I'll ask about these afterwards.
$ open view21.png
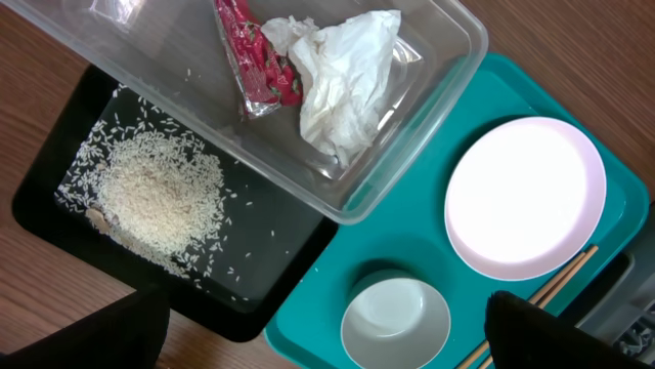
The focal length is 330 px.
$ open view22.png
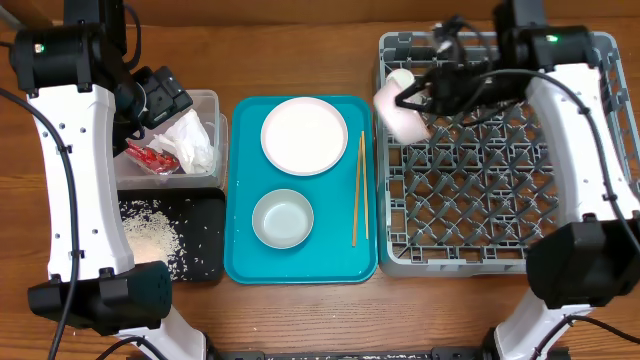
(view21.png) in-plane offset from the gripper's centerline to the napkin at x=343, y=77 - 0.5 in right, 1.1 in up.
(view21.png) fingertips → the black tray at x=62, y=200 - 14.9 in.
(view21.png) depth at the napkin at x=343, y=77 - 11.7 in.
